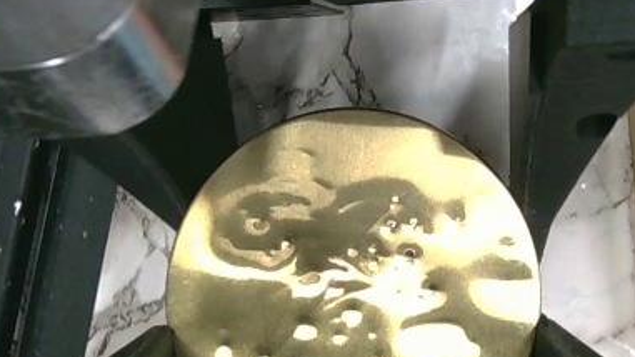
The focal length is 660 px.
Operator: how far the round gold lid from gripper fingers
In meters, please.
Robot: 0.019 meters.
